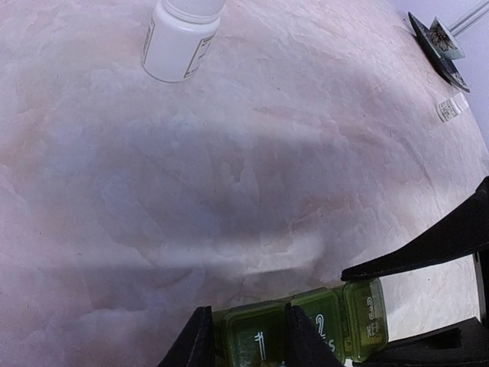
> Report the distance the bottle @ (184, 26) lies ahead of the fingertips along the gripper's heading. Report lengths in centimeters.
Counting only the direction the gripper points, the bottle @ (184, 26) is ahead of the jaw tips by 6.2 cm.
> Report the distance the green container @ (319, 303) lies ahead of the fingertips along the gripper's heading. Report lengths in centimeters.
Counting only the direction the gripper points, the green container @ (319, 303) is ahead of the jaw tips by 0.8 cm.
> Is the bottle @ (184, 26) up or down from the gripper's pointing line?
For pointing at the bottle @ (184, 26), the required vertical shift in the gripper's own frame is up.
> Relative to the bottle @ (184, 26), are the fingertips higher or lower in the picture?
The fingertips are lower in the picture.
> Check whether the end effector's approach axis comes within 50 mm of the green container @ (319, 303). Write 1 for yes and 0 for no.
1
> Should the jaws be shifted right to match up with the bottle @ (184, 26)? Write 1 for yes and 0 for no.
0
